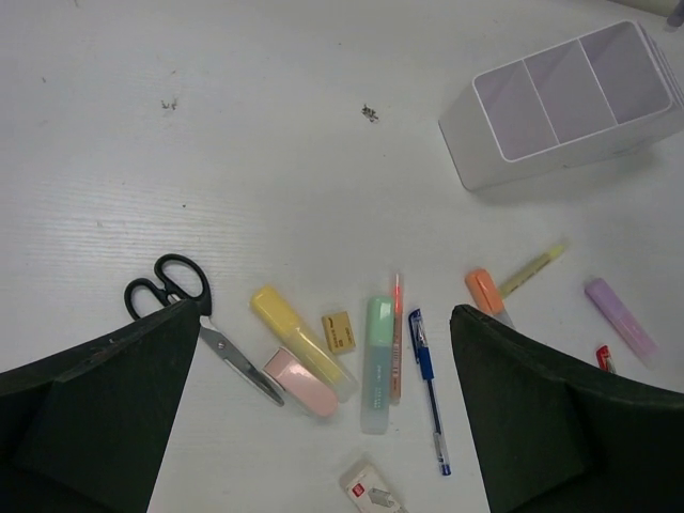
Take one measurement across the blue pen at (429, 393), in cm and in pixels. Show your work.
Physical size ≈ 14.8 cm
Edge pixels: (412, 311), (447, 475)
Size in the image = √((447 - 412)² + (475 - 311)²) = 168 px
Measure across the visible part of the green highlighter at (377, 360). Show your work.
Physical size ≈ 11.9 cm
Edge pixels: (373, 433), (381, 296)
Size in the image = √((381 - 373)² + (433 - 296)²) = 137 px
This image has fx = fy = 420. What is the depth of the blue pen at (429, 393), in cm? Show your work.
Depth = focal length × physical size / size in the image = 420 × 14.8 / 168 = 37.0 cm
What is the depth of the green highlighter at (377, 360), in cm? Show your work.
Depth = focal length × physical size / size in the image = 420 × 11.9 / 137 = 36.5 cm
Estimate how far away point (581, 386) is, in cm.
7.6
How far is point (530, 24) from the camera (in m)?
0.546
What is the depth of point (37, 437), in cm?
7.1
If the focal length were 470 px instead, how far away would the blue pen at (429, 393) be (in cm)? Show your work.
Depth = focal length × physical size / size in the image = 470 × 14.8 / 168 = 41.4 cm
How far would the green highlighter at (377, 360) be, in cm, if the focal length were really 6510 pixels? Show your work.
Depth = focal length × physical size / size in the image = 6510 × 11.9 / 137 = 565.5 cm
